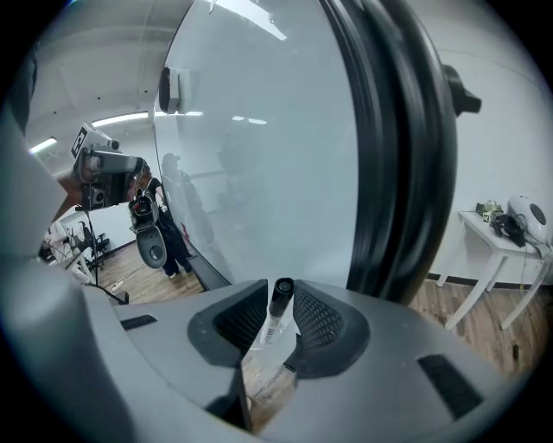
Query: Point to the marker, then give the depth in mm.
Result: column 282, row 294, 99 millimetres
Query: How do the point at column 199, row 240 and the point at column 258, row 316 compare, which is closer to the camera?
Result: the point at column 258, row 316
